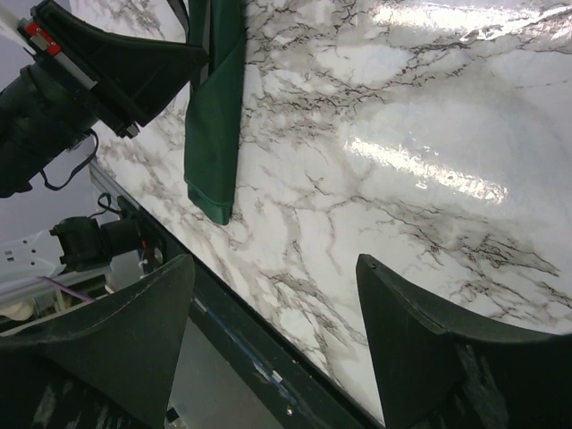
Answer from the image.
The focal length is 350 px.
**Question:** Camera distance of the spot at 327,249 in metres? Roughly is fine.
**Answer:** approx. 0.31 m

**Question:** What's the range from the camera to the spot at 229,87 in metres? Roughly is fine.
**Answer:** approx. 0.32 m

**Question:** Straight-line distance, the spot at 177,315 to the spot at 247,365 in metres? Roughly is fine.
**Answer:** approx. 0.39 m

